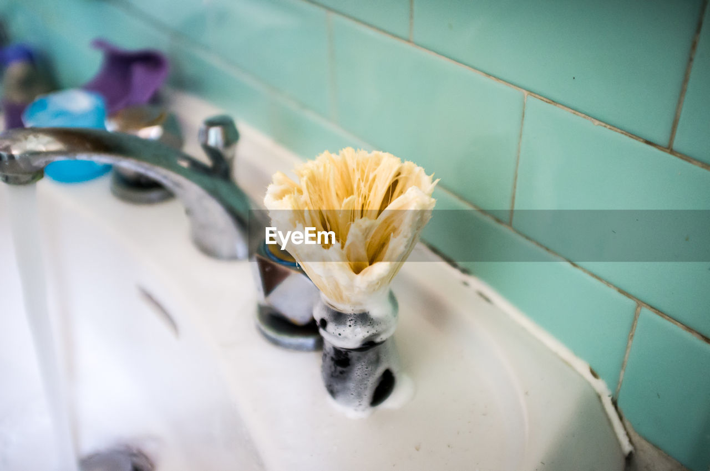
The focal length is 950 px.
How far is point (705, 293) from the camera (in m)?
0.436
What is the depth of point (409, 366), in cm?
53.5
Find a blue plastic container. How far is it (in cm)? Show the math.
Location: (69, 118)
Opposite edges: (61, 91), (81, 181)
Size in the image = sqrt((81 - 61)^2 + (181 - 91)^2) = 92 px
Physical size: about 6.8 cm
Depth = focal length * physical size / size in the image = 950 * 6.8 / 92 = 70.2 cm
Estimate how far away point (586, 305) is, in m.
0.488
